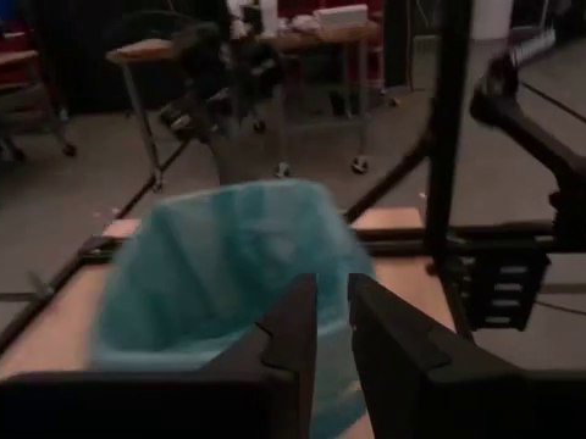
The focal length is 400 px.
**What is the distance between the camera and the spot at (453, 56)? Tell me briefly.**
0.54 m, roughly.

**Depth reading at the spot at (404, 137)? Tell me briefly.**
3.33 m, roughly.

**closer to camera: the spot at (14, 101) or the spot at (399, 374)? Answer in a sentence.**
The spot at (399, 374) is closer to the camera.

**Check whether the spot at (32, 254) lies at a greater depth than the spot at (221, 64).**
Yes.

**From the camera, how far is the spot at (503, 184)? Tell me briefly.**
2.42 m or so.

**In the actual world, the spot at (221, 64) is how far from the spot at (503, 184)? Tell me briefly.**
2.35 m or so.

